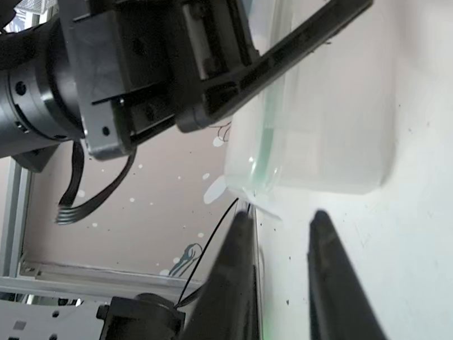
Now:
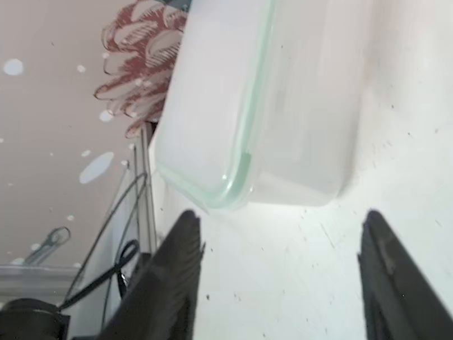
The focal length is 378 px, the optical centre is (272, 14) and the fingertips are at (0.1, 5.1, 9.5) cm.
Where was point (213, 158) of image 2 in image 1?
[246, 145]
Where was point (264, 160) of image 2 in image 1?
[290, 140]
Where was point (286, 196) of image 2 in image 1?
[327, 184]
